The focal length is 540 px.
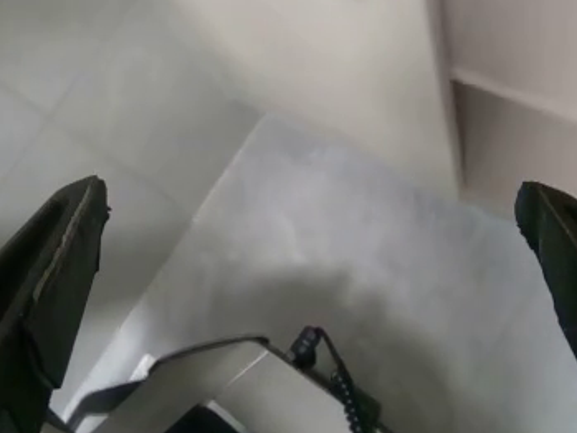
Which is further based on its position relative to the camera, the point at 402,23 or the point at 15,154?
the point at 15,154

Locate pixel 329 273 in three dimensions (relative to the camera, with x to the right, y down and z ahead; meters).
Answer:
(0.071, 0.097, 0.921)

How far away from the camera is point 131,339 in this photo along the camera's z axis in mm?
1027

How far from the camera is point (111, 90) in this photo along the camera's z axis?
708mm

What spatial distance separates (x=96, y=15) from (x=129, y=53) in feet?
0.231

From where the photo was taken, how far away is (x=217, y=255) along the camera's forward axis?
1.023 metres

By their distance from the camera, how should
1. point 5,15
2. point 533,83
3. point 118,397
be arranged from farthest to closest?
1. point 118,397
2. point 5,15
3. point 533,83

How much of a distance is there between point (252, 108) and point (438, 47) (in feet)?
1.814

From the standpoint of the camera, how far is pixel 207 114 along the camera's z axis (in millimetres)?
868

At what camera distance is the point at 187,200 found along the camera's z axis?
0.940 meters

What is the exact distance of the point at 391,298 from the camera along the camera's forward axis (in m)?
0.865

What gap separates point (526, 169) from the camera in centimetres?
69.3

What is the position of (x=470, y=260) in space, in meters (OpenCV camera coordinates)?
(0.278, 0.067, 0.831)

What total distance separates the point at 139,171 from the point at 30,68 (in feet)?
0.802

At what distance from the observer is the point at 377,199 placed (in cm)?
91.9

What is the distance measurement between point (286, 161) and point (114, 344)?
0.472 metres

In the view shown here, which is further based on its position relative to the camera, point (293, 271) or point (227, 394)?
point (293, 271)

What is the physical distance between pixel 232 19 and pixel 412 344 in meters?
0.538

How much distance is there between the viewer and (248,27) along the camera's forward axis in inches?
24.21

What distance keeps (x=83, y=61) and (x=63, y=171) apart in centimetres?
14.9

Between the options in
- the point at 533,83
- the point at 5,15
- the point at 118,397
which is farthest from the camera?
the point at 118,397

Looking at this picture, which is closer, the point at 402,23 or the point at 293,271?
the point at 402,23

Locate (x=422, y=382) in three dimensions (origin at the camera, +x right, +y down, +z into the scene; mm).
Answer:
(200, 248, 809)
